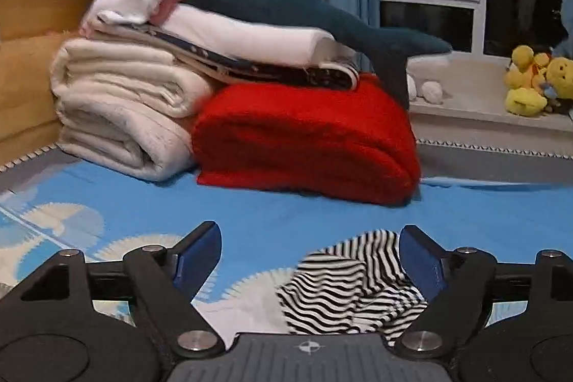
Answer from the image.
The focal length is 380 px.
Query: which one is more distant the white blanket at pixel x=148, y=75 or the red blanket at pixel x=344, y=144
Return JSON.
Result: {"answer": "white blanket"}
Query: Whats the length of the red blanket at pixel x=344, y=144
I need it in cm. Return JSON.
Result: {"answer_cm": 54.0}
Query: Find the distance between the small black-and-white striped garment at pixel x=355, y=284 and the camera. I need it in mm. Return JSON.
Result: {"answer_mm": 579}
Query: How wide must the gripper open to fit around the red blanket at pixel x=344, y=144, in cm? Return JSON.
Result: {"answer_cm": 24.9}
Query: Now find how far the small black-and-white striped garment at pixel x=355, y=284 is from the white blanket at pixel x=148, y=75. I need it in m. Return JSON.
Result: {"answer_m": 0.789}
